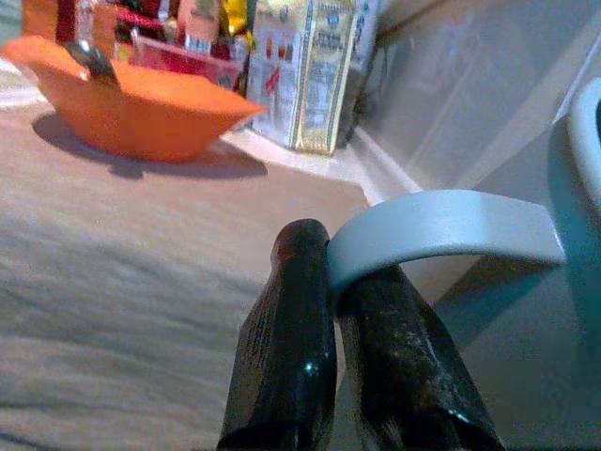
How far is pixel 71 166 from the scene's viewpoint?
241 mm

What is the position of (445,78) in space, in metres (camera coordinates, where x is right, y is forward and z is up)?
(0.117, 0.311, 0.119)

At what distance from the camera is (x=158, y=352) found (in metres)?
0.20

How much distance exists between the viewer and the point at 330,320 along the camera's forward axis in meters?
0.06

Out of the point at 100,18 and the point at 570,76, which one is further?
the point at 100,18

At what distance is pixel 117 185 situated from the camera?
234mm

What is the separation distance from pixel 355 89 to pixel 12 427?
0.53 m

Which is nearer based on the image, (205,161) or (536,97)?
(536,97)

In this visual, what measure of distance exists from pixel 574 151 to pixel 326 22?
42.7 centimetres

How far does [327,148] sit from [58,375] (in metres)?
0.40

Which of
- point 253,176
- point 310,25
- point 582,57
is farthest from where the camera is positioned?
point 310,25

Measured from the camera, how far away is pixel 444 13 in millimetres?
353

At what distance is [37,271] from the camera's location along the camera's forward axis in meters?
0.18

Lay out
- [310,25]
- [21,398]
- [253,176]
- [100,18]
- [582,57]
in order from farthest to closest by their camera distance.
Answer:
[100,18]
[310,25]
[253,176]
[21,398]
[582,57]

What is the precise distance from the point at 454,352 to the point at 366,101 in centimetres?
61.5

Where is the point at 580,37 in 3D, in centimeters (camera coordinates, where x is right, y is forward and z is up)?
(12.2, 16.6, 8.2)

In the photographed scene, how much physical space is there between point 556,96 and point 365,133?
0.42m

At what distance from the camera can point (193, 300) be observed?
0.605ft

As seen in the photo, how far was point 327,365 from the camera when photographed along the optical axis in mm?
56

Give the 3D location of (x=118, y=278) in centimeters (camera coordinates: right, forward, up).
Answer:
(-8.9, 18.1, -2.7)

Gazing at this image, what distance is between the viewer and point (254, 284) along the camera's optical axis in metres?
0.18

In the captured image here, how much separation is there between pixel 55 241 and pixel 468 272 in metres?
0.18

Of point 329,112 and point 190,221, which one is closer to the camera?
point 190,221
